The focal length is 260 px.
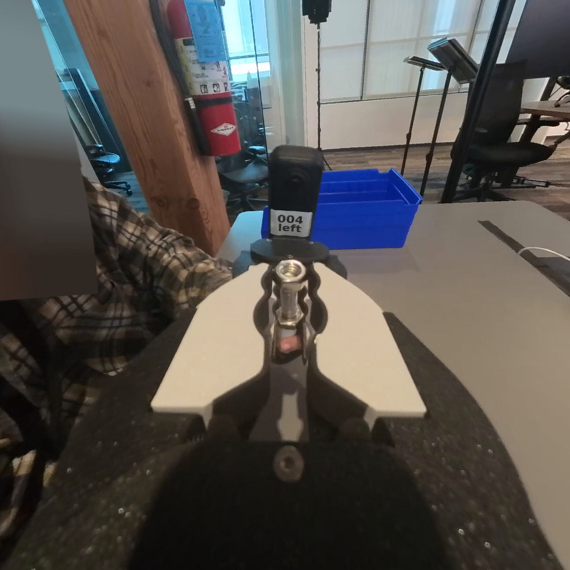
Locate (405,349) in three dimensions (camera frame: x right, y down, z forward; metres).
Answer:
(0.037, 0.020, 0.078)

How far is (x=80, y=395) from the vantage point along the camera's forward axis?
278 mm

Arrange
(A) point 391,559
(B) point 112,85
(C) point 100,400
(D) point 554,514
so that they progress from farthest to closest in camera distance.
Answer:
(B) point 112,85 → (D) point 554,514 → (C) point 100,400 → (A) point 391,559

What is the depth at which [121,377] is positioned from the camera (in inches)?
2.75

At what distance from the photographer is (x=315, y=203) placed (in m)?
0.232

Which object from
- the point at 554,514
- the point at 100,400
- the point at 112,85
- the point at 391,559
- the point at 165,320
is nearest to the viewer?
the point at 391,559

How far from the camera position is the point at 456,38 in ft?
12.252

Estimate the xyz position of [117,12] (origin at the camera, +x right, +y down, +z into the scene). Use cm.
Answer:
(-33.0, -54.3, 52.2)

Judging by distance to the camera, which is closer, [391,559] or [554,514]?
[391,559]

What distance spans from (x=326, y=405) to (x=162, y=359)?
1.90 inches

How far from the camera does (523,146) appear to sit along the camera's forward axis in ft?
6.483

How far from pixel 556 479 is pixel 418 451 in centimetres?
28.0

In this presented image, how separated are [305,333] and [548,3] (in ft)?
14.993

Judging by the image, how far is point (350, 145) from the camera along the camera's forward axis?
15.120 feet

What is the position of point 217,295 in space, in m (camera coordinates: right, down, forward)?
(-0.026, 0.004, 0.102)

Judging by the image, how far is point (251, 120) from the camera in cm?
301.1

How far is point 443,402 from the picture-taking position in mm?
64

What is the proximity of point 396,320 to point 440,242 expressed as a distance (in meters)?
0.523

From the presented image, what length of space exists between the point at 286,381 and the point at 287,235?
16.8 cm

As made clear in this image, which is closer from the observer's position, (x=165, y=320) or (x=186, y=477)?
(x=186, y=477)

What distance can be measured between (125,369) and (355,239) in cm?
48.8

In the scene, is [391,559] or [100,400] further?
[100,400]

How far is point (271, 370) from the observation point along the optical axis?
318 mm
